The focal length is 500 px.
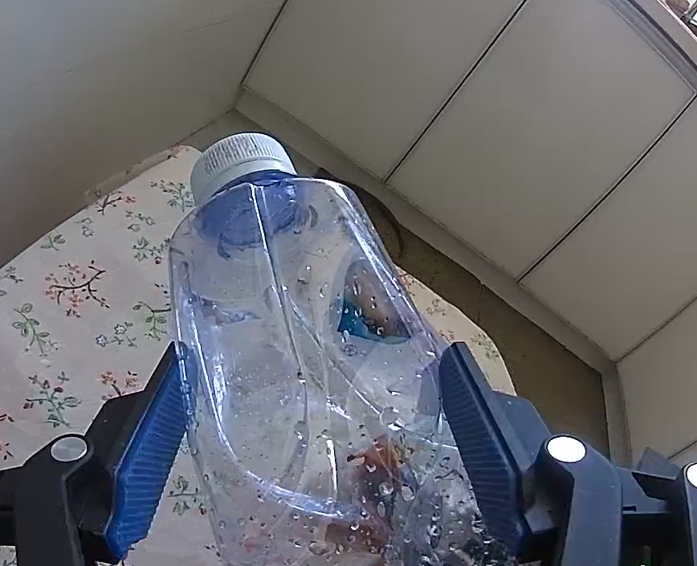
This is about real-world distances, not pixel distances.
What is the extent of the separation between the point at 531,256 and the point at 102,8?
0.984 metres

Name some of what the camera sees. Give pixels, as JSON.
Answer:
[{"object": "clear plastic bottle", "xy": [312, 364]}]

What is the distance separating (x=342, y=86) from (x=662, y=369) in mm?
999

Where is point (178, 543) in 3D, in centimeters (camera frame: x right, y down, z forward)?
(-10.6, 17.2, 27.8)

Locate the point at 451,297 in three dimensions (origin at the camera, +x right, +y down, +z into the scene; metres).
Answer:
(0.231, 0.034, 1.095)

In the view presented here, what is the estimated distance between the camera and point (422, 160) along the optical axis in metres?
1.024

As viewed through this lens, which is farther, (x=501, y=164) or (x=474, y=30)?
(x=501, y=164)

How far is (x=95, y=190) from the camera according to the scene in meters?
0.701

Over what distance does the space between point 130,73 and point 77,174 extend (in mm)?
163

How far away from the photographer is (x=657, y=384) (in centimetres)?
100.6

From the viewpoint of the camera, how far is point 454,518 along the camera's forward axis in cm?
11.4

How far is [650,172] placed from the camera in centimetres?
89.0

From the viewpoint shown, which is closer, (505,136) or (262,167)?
(262,167)

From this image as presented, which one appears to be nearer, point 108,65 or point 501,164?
point 108,65

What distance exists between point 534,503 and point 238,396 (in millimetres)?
81

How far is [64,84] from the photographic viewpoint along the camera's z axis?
44.6cm

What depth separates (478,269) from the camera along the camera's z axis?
1.166 meters

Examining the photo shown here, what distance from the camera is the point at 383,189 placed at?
111.1 centimetres
